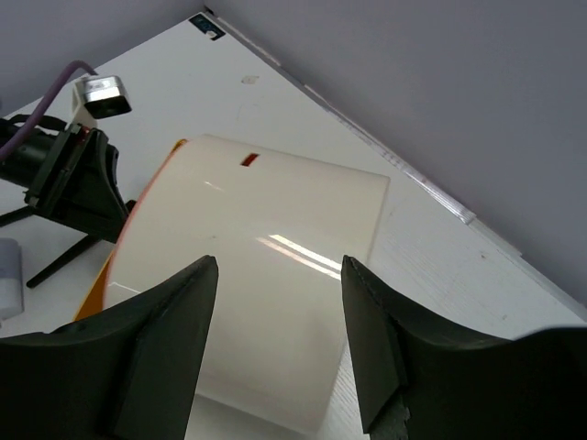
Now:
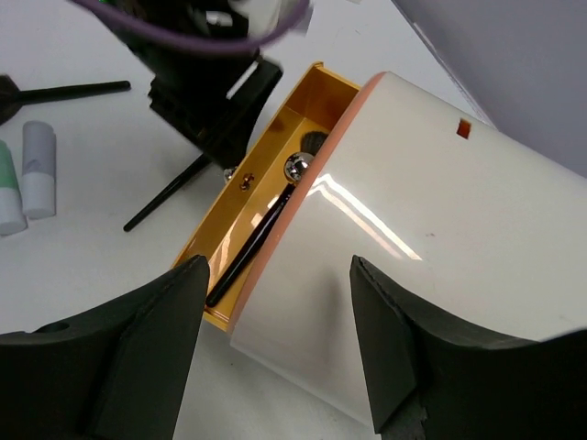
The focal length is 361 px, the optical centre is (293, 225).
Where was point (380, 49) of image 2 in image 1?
[275, 112]
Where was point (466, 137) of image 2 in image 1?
[248, 165]
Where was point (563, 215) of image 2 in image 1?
[319, 202]
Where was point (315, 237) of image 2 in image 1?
[134, 261]
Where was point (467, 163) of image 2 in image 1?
[244, 183]
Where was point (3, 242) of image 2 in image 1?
out of view
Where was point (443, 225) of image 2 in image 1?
[222, 230]
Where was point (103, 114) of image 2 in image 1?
hidden
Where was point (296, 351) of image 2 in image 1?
hidden
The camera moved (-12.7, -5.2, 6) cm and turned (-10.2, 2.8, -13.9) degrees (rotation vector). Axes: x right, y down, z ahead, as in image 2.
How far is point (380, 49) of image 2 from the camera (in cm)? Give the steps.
In image 1: (275, 112)
Lens distortion: small
Corrected for the turn = (275, 112) rotated by (10.2, -2.8, 13.9) degrees = (293, 33)
Parallax in x = 293 - 380 = -87 px
Pixels from centre = 293 - 293 = 0 px
Depth = (focal length × move right - pixels from centre × move ahead) / parallax = (361 × (-12.7) - 0 × 6) / (-87) = (-4584.7 - 0) / (-87) = -4584.7 / (-87) = 52.7 cm
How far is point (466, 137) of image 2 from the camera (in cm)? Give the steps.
In image 1: (248, 165)
Lens distortion: small
Corrected for the turn = (248, 165) rotated by (10.2, -2.8, 13.9) degrees = (252, 84)
Parallax in x = 252 - 466 = -214 px
Pixels from centre = 252 - 293 = -41 px
Depth = (focal length × move right - pixels from centre × move ahead) / parallax = (361 × (-12.7) - (-41) × 6) / (-214) = (-4584.7 - (-246)) / (-214) = -4338.7 / (-214) = 20.3 cm
